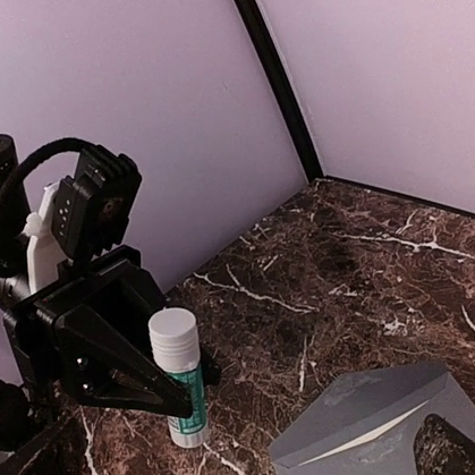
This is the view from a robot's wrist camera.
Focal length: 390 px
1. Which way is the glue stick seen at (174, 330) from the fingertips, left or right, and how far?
left by 1.4 inches
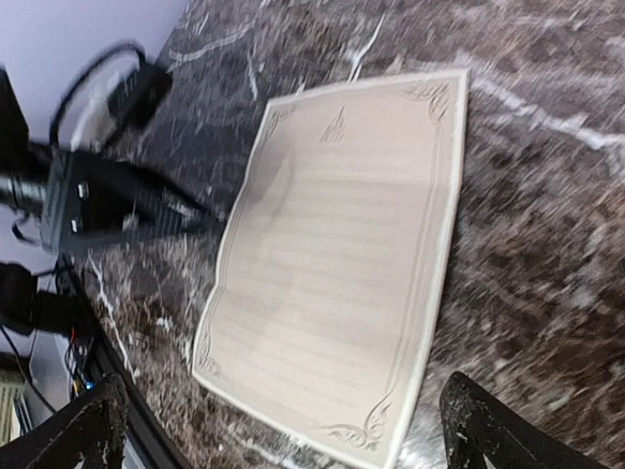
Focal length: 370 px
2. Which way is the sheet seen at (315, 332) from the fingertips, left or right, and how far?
right by 0.8 inches
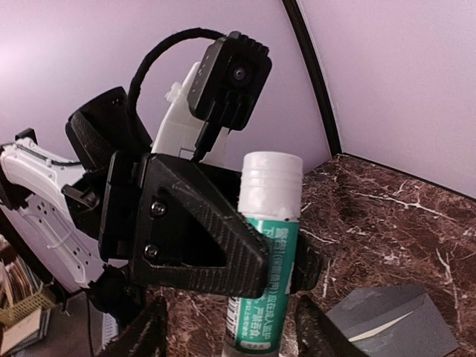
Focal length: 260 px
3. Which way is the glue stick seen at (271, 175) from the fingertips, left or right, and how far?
right by 0.5 inches
